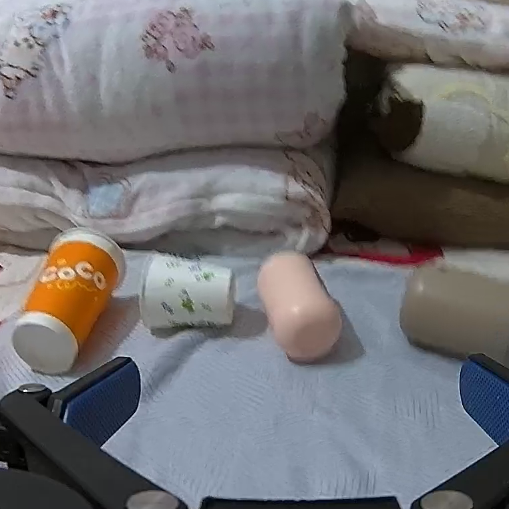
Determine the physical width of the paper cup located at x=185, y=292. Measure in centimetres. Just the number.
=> 8.6
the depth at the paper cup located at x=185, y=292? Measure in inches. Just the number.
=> 17.5
